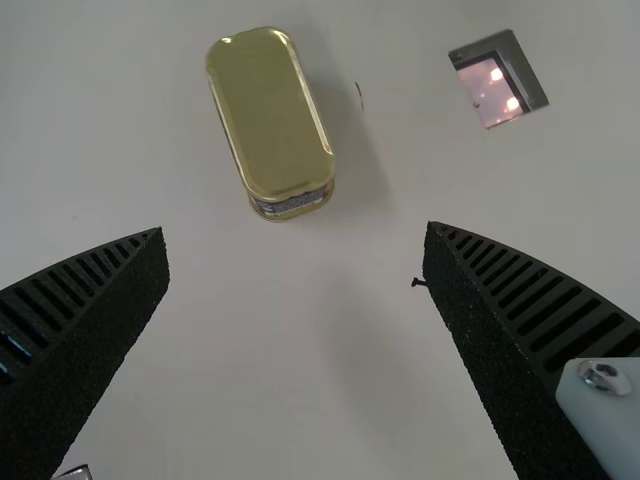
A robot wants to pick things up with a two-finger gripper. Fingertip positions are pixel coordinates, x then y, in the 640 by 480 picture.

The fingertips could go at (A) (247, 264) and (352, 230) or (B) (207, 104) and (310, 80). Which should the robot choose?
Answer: B

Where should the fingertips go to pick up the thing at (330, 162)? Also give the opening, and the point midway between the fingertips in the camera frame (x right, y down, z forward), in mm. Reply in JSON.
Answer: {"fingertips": [[214, 152], [330, 116]], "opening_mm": 75, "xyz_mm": [-29, -64, 240]}

